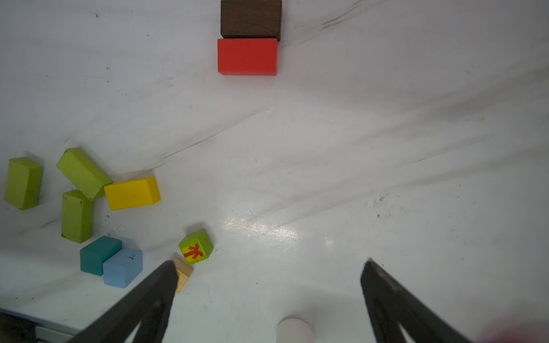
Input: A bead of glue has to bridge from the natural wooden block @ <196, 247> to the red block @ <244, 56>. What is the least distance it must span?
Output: approximately 17.4 cm
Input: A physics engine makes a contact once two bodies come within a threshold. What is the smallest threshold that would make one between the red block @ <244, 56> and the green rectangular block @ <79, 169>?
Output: approximately 19.0 cm
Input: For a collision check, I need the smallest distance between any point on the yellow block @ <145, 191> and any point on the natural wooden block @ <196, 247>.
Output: approximately 5.4 cm
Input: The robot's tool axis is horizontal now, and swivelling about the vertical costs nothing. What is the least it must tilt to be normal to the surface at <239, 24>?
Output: approximately 89°
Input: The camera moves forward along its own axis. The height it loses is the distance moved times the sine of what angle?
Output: approximately 76°
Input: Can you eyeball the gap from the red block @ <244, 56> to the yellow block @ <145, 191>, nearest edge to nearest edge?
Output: approximately 14.4 cm
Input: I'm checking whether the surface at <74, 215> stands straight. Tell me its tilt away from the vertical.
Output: approximately 90°
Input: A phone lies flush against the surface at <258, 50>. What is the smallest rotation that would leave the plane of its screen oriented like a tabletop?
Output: approximately 1°
